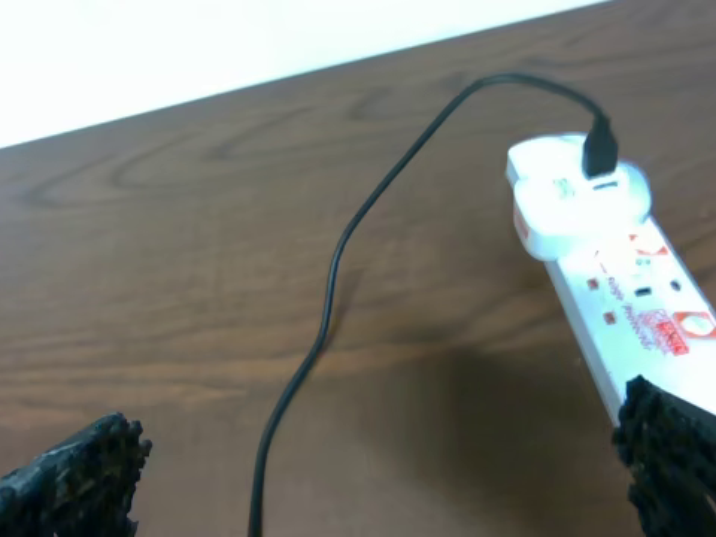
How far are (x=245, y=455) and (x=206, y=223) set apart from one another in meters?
0.201

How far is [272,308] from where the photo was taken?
1.099 ft

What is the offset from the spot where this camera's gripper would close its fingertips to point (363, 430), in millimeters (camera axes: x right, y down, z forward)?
(3, 56, 176)

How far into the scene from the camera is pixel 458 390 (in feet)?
0.895

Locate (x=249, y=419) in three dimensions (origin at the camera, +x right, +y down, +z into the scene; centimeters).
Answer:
(-6.4, 9.0, 28.9)

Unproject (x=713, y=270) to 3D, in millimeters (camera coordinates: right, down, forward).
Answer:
(210, 1, 282)

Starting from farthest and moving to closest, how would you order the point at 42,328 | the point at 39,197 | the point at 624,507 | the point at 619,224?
1. the point at 39,197
2. the point at 42,328
3. the point at 619,224
4. the point at 624,507

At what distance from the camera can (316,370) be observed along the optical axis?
0.981ft

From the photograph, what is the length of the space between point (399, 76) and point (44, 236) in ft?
1.195

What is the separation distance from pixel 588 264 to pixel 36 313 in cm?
40.1

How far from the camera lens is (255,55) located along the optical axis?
49.4cm

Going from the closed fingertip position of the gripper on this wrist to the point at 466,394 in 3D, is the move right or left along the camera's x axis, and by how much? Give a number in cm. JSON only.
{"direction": "right", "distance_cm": 6.0}

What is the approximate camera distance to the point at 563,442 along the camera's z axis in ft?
0.803

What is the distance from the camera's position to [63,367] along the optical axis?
1.123 feet

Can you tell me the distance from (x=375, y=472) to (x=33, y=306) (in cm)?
30.9

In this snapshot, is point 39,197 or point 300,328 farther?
point 39,197

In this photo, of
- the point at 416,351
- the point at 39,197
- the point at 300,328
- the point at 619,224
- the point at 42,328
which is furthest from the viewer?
the point at 39,197

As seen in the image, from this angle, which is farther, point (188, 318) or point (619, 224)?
point (188, 318)

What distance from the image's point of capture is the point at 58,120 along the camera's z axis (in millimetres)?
533

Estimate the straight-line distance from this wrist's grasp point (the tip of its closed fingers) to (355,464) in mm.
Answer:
180

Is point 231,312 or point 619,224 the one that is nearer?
point 619,224

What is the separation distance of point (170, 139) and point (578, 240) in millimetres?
401

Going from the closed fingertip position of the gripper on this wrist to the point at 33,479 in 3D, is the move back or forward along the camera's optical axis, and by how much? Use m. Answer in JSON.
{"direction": "back", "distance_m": 0.025}

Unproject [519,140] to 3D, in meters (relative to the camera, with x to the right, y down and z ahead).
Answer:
(0.129, -0.101, 0.383)

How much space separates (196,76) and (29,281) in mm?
258

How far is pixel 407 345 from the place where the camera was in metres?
0.296

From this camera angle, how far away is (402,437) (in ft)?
0.865
